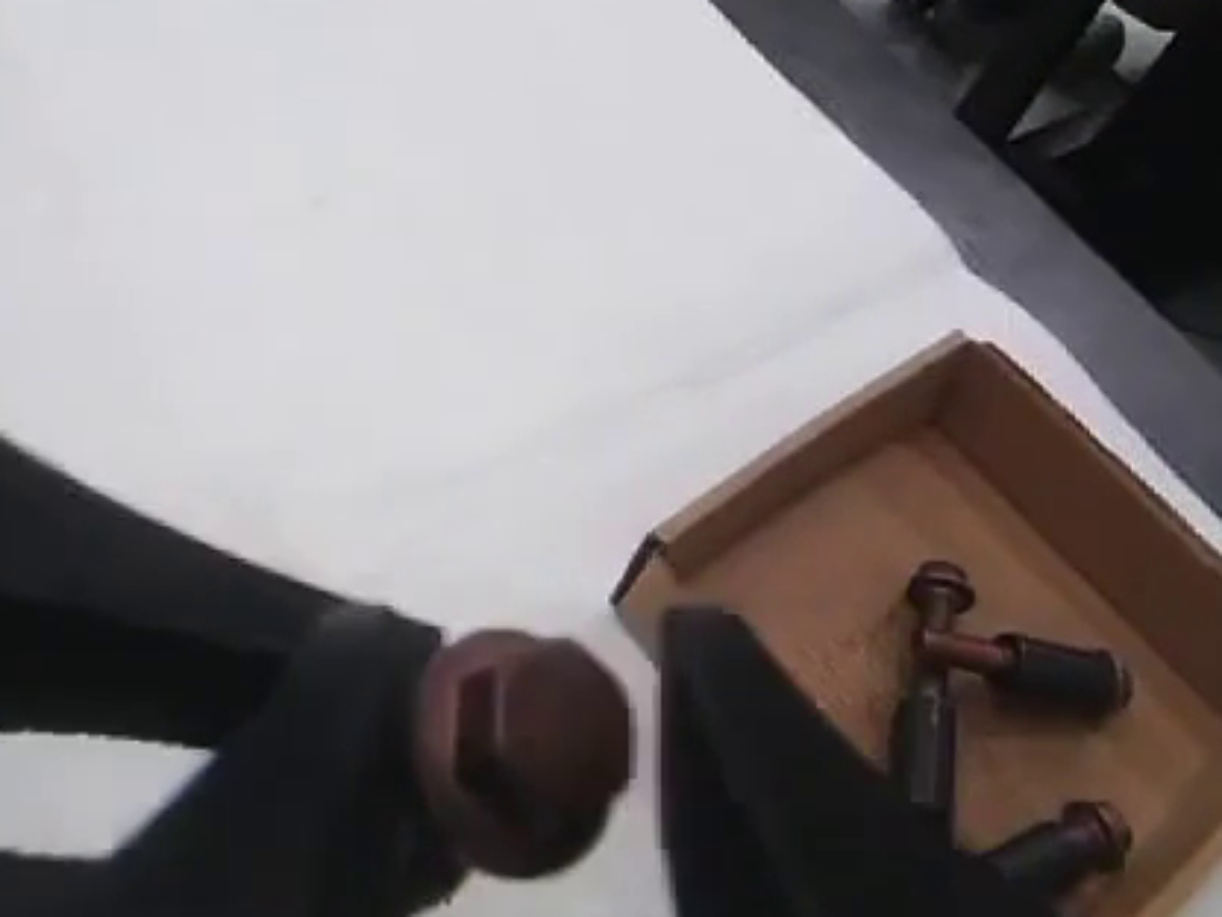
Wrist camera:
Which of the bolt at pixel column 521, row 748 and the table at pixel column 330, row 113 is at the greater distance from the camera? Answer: The table
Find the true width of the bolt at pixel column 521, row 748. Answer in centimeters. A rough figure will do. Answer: 2 cm
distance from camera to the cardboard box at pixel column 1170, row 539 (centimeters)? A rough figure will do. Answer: 45 cm
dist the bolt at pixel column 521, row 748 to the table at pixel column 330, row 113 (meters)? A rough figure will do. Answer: 0.43 m
